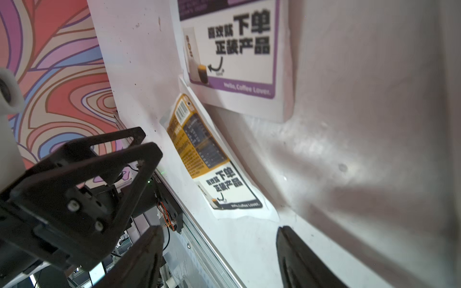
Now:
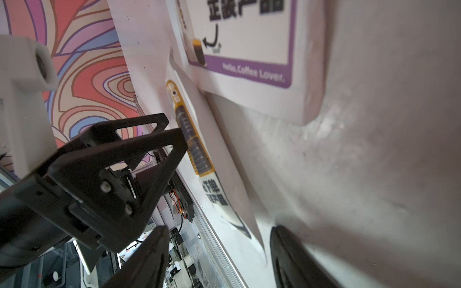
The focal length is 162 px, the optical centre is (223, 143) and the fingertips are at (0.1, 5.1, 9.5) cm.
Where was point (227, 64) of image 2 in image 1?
[228, 83]
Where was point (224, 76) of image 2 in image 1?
[225, 92]
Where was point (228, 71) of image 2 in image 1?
[229, 88]
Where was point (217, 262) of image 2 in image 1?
[209, 269]
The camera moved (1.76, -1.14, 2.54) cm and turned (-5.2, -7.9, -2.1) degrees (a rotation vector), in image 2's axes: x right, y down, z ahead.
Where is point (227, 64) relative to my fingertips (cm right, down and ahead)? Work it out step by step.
Same point in image 1: (228, 83)
Lens distortion: small
Without the rotation = (228, 83) rotated by (5.2, 7.9, 2.1) degrees = (254, 65)
Parallax in x = 254 - 227 = 27 px
Pixels from centre = 254 - 223 = 31 px
Depth = (focal length × move right - pixels from centre × move ahead) / parallax = (162 × 1.76 - 31 × 2.54) / 27 = (285.12 - 78.74) / 27 = 206.38 / 27 = 7.6 cm
Right of the camera ≈ 0.2 cm
Down from the camera ≈ -3.5 cm
From the fingertips = (right, down, depth) - fingertips = (0.2, -3.5, 7.6) - (0.1, 5.1, 9.5) = (0.1, -8.6, -1.9) cm
If I closed now, would that point be between the fingertips? no
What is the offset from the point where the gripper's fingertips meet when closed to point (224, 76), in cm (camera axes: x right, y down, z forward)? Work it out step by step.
Same point in image 1: (225, 92)
Lens distortion: small
Without the rotation = (225, 92) rotated by (5.2, 7.9, 2.1) degrees = (250, 75)
Parallax in x = 250 - 224 = 26 px
Pixels from centre = 250 - 223 = 27 px
Depth = (focal length × move right - pixels from centre × move ahead) / parallax = (162 × 1.76 - 27 × 2.54) / 26 = (285.12 - 68.58) / 26 = 216.54 / 26 = 8.3 cm
Right of the camera ≈ 0.1 cm
Down from the camera ≈ -3.2 cm
From the fingertips = (right, down, depth) - fingertips = (0.1, -3.2, 8.3) - (0.1, 5.1, 9.5) = (0.0, -8.3, -1.2) cm
If I closed now, would that point be between the fingertips? no
